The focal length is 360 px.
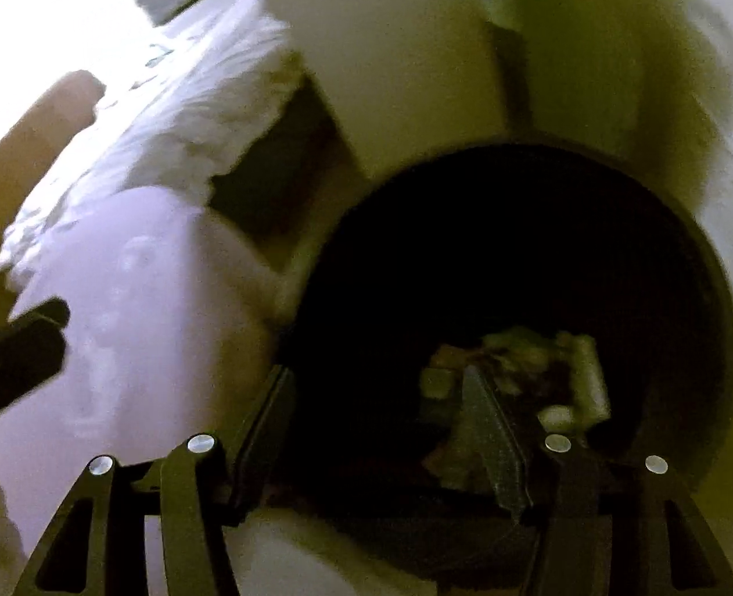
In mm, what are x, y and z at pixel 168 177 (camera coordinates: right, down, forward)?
(-393, -233, 603)

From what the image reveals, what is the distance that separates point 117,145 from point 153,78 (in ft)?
4.69

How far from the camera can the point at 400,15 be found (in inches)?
16.78

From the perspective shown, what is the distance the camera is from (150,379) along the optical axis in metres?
0.15

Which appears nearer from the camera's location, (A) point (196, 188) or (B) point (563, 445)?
(B) point (563, 445)

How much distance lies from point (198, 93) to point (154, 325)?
786 mm

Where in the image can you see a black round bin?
(517, 249)

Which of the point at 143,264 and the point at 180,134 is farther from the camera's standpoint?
the point at 180,134

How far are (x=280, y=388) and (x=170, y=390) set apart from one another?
0.08 metres

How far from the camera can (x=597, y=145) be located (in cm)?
37.0

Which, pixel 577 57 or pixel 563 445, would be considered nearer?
pixel 563 445

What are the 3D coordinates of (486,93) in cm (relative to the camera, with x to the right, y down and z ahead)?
(20.2, -34.5, 51.2)

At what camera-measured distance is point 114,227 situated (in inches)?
10.75

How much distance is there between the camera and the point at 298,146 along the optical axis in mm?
979

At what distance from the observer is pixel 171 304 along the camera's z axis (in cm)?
17.5

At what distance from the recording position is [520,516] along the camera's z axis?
0.06 metres

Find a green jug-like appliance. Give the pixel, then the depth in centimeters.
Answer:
[564,45], 26.0 centimeters

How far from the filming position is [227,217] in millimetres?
762

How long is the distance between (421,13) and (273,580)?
653 mm
